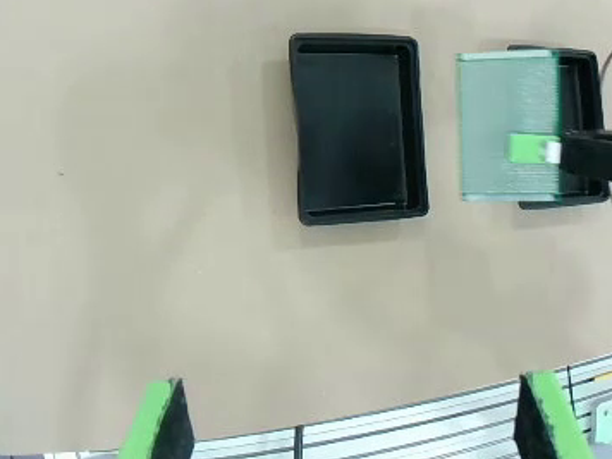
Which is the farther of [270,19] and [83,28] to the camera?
[270,19]

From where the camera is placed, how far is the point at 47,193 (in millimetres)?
558

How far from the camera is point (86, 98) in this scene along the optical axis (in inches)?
22.23

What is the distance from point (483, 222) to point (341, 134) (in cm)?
19.6

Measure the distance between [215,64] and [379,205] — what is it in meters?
0.223

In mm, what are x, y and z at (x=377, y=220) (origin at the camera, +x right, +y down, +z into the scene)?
(71, -8, 620)

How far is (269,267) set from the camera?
0.620 meters

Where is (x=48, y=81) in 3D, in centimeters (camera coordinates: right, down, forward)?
(-25.0, -13.9, 55.3)

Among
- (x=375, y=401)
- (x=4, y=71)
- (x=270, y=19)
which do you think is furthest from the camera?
(x=375, y=401)

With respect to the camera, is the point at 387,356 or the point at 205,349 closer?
the point at 205,349

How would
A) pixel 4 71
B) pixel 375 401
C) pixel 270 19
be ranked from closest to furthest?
pixel 4 71, pixel 270 19, pixel 375 401

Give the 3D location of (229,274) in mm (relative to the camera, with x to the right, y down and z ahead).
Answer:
(-76, 44, 610)

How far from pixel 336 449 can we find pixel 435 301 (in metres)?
0.272

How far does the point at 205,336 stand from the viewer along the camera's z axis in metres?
0.605

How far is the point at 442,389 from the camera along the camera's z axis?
2.231 ft

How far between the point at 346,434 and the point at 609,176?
542mm

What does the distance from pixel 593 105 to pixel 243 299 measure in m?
0.483

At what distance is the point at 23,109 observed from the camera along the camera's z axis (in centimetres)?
54.8

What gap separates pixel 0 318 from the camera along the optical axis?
0.550 m

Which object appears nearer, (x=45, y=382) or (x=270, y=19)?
(x=45, y=382)

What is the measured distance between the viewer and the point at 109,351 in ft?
1.904

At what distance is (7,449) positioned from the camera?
55.2cm

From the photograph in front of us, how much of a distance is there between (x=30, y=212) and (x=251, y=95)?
0.247m
